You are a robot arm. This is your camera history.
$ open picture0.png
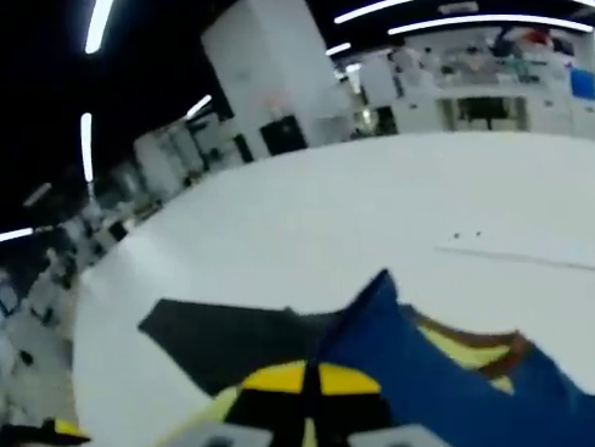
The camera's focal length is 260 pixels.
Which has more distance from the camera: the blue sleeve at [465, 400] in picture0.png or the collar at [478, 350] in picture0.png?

collar

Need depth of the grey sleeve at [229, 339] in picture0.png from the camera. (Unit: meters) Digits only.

0.307

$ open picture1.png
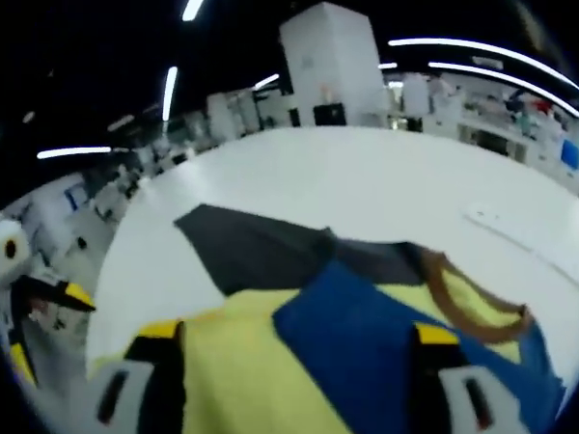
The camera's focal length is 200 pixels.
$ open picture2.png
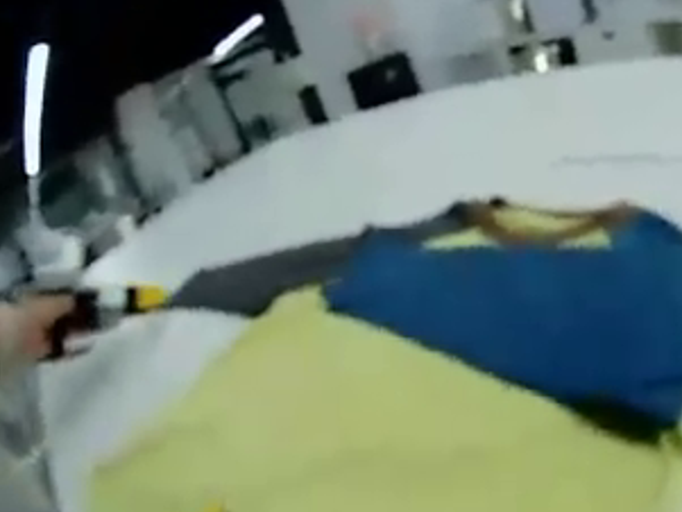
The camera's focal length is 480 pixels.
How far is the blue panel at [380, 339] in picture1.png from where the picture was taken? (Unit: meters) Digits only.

0.121

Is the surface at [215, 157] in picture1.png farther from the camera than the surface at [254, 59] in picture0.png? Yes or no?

no

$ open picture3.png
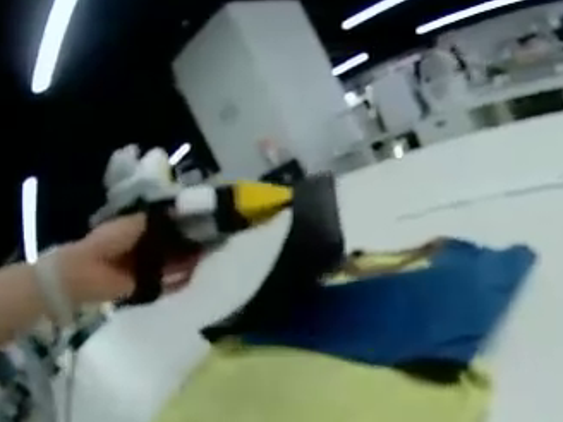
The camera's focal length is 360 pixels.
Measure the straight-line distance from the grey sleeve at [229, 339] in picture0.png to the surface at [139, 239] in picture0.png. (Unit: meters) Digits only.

1.017

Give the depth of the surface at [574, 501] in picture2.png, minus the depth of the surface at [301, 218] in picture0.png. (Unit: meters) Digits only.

-0.395

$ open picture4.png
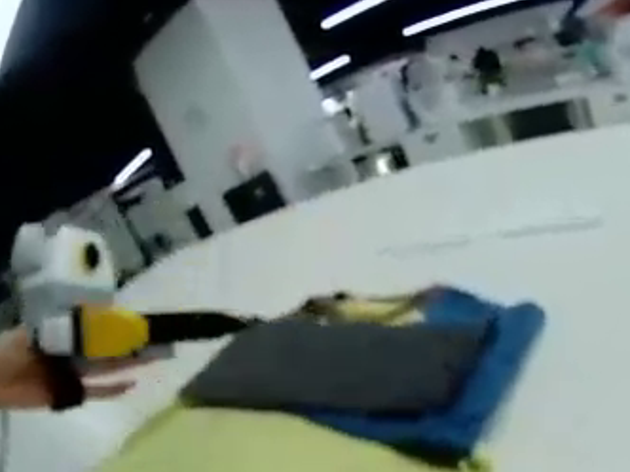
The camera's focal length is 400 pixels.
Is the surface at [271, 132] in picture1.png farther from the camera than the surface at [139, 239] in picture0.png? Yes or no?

yes

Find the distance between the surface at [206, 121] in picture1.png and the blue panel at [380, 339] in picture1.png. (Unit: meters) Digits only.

5.807

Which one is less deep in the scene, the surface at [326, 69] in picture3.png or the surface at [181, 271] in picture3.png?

surface at [181, 271] in picture3.png

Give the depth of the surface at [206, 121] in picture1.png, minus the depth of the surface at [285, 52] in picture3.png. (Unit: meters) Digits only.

1.548

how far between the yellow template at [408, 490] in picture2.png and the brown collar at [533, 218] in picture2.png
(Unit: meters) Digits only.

0.254

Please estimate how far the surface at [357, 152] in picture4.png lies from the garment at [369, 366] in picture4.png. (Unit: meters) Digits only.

2.485

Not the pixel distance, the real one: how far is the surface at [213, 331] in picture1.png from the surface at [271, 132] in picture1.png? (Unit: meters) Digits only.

1.446

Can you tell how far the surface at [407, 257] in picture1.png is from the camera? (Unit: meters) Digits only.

0.185

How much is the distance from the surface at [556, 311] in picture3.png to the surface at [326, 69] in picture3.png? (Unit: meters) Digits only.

3.649

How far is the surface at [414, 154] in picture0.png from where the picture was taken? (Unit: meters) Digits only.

0.640

